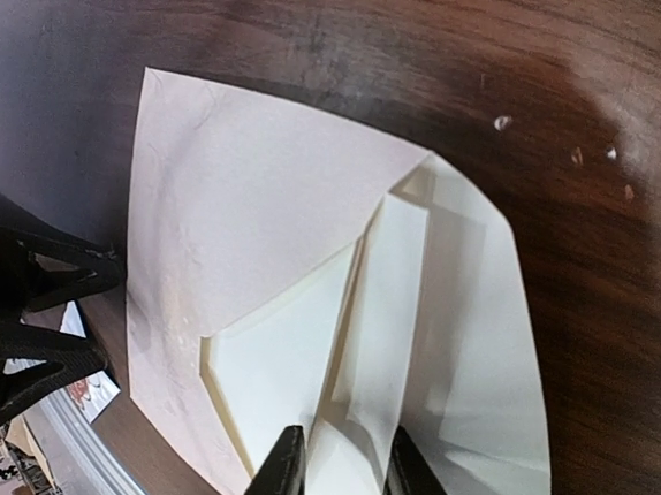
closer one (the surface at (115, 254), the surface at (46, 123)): surface at (115, 254)
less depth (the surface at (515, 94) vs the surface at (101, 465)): surface at (515, 94)
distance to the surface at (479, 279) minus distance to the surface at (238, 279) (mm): -37
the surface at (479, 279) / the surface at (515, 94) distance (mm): 36
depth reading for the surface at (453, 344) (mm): 76
